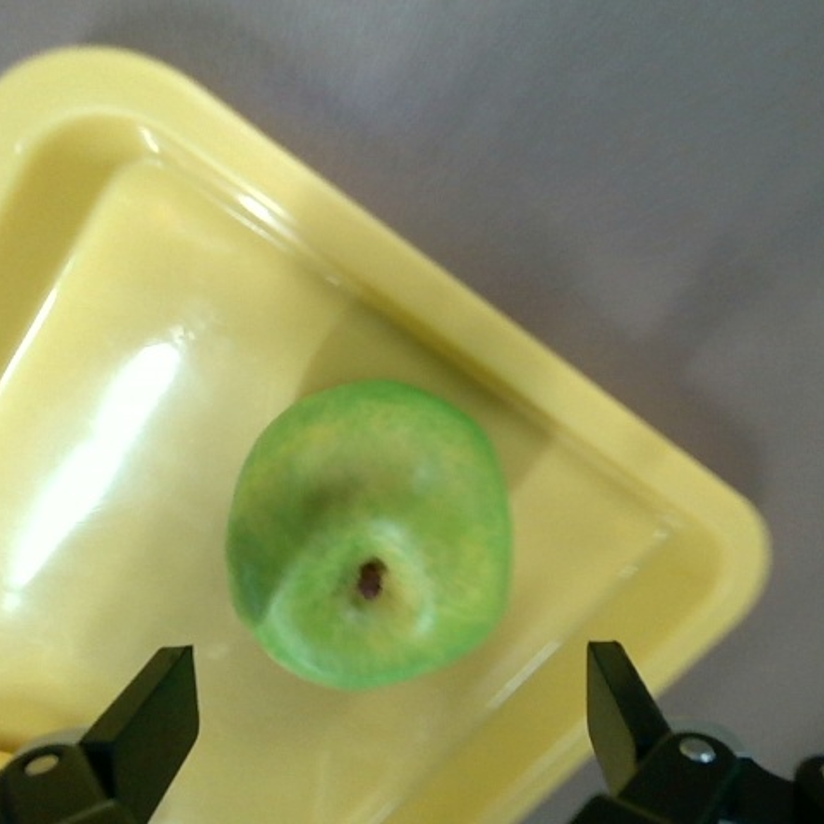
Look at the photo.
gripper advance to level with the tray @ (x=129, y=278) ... 3.8 cm
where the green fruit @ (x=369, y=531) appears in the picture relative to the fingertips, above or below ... above
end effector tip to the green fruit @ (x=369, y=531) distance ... 3.3 cm
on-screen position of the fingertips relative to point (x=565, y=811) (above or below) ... above
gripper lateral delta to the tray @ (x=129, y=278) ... left 7.7 cm
